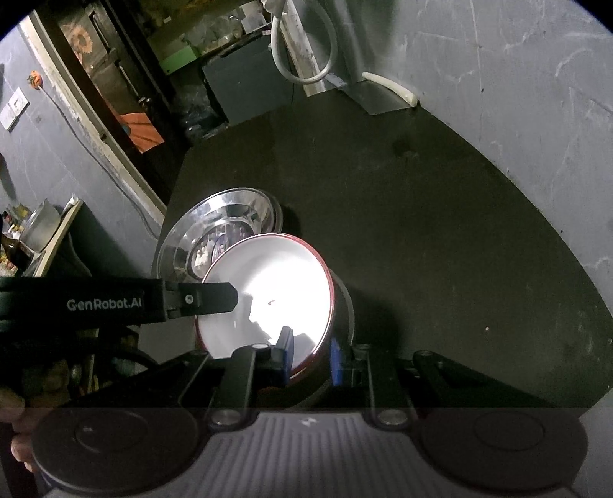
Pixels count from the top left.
Query: Out of the spot at pixel x=197, y=50 and the spot at pixel x=154, y=316, which one is the farther away?
Result: The spot at pixel x=197, y=50.
Query: Out of the spot at pixel x=476, y=84 and the spot at pixel x=203, y=162, which one is the farther away?
Result: The spot at pixel x=203, y=162.
Query: Out of the spot at pixel x=262, y=282 and the spot at pixel x=200, y=295, which one is the farther away?
Result: The spot at pixel x=262, y=282.
Query: Please estimate how far the spot at pixel x=197, y=50 lies from the spot at pixel x=154, y=316.
Result: 2.113 metres.
Query: distance camera the spot at pixel x=404, y=225
Result: 0.292 metres.
